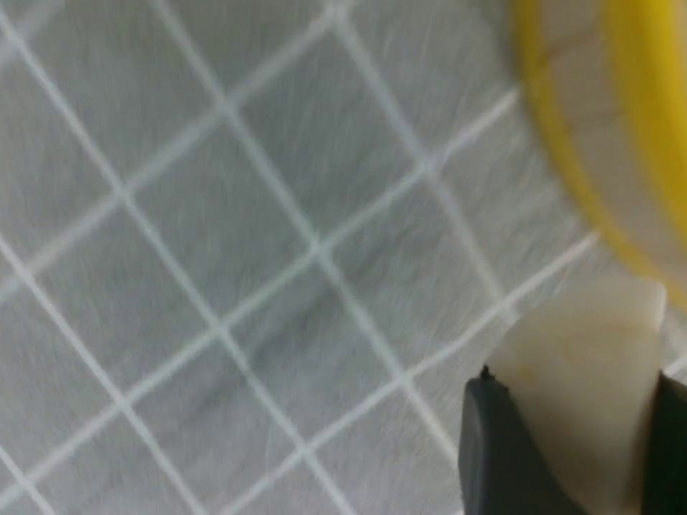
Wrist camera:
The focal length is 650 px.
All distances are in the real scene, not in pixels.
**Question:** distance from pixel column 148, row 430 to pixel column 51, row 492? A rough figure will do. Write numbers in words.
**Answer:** Thirty-nine millimetres

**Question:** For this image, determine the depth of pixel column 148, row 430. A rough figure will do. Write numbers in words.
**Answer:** Two hundred fourteen millimetres

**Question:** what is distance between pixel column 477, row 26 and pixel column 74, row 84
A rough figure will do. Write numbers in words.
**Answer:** One hundred twenty-four millimetres

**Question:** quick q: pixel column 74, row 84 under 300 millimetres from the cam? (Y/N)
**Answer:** Y

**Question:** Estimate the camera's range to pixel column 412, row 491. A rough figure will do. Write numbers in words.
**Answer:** Two hundred twenty-four millimetres

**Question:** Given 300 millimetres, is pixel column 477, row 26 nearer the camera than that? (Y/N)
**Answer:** Y

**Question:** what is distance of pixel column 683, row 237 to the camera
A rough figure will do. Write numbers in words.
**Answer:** One hundred fifty-five millimetres

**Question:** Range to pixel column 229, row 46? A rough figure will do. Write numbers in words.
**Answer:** One hundred ninety-eight millimetres

